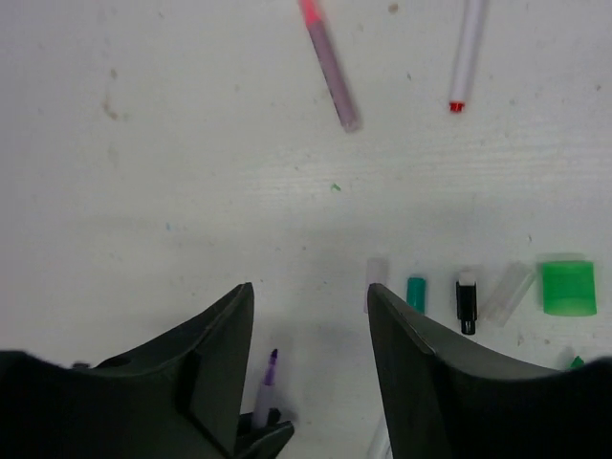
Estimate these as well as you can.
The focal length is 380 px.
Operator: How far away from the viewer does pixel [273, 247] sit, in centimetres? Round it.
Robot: Looks like 30 centimetres.
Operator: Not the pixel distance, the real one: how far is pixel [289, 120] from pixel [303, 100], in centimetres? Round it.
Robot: It's about 2 centimetres.
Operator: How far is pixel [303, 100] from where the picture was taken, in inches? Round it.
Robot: The camera is 11 inches from pixel [303, 100].
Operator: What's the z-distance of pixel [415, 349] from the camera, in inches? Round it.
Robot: 4 inches or so.
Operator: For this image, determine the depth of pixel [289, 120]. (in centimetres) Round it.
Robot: Estimated at 28 centimetres.
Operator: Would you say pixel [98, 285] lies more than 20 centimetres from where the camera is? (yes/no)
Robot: Yes
